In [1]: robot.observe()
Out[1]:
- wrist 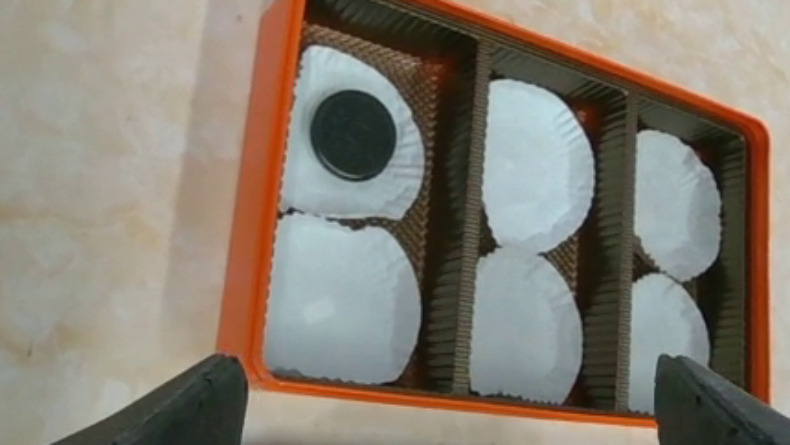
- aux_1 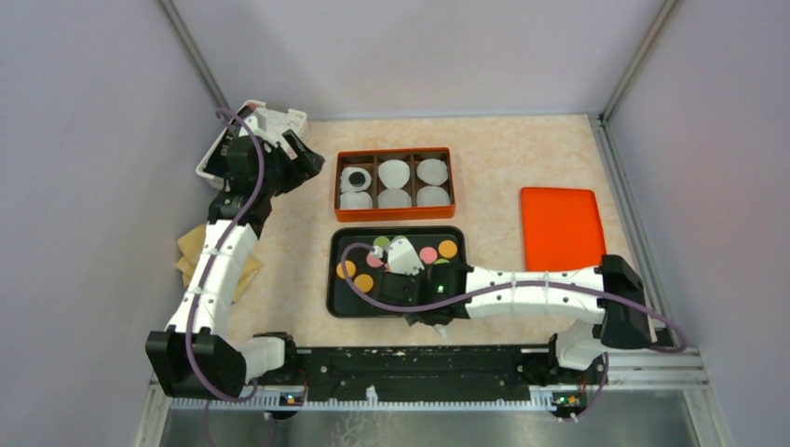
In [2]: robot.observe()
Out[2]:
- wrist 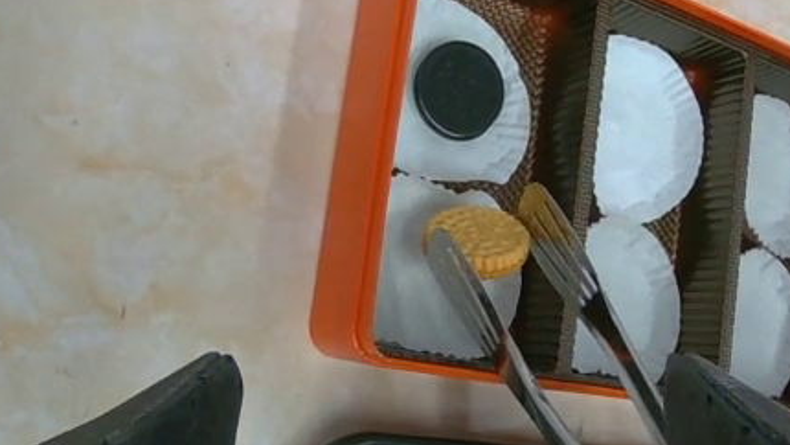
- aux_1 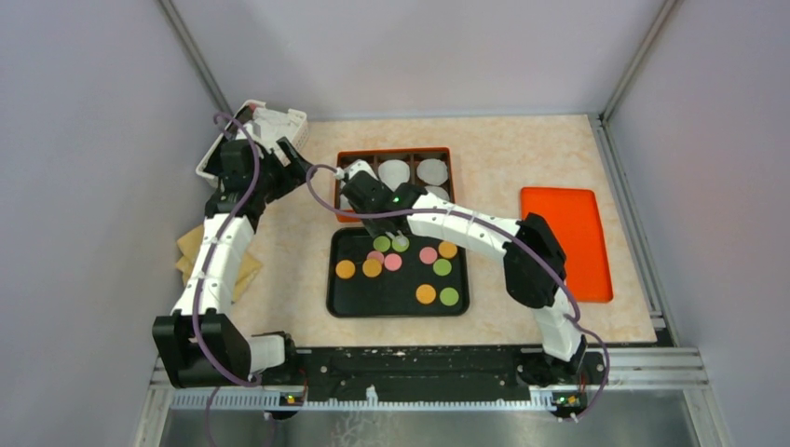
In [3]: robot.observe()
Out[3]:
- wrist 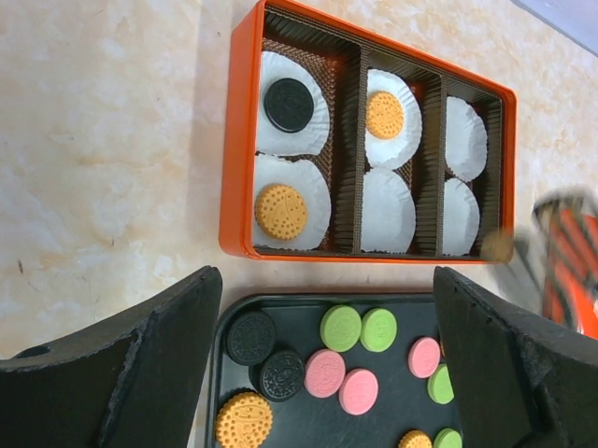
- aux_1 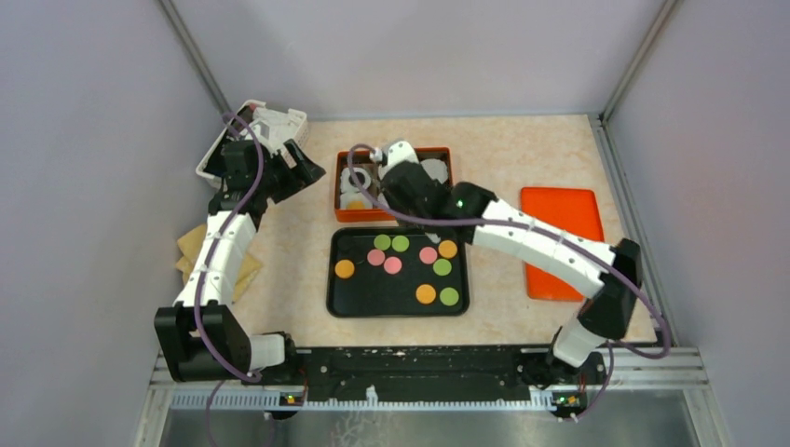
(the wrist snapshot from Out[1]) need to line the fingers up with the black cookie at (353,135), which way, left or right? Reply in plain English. Left, judging by the image.
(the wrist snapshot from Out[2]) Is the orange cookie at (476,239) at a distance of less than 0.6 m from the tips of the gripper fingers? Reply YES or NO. YES
